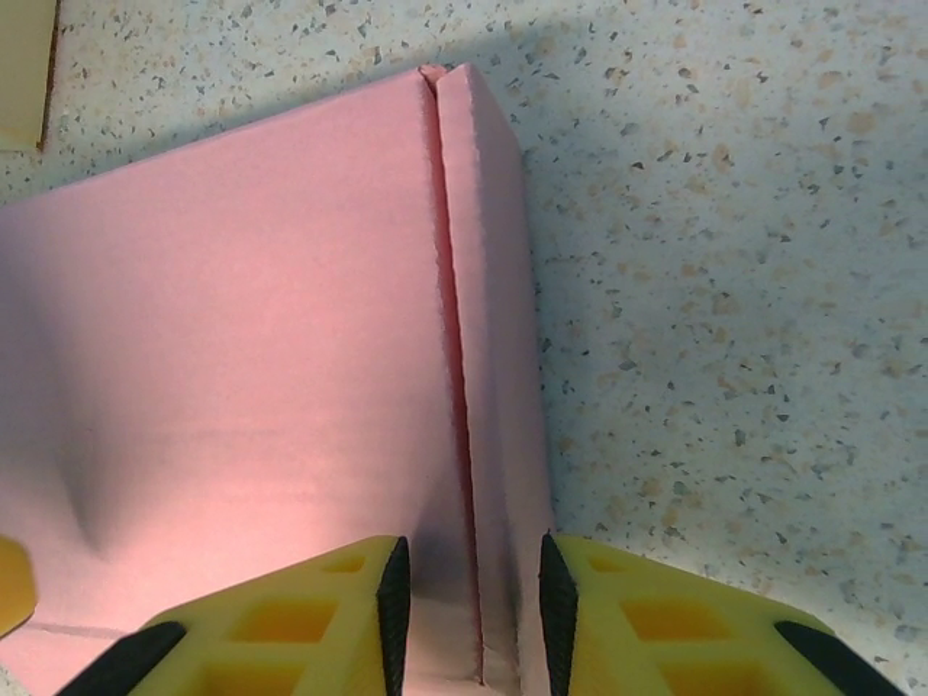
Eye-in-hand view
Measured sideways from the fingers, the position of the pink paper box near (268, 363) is 1.5 inches to the left.
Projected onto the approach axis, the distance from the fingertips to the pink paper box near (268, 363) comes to 1.0 inches.
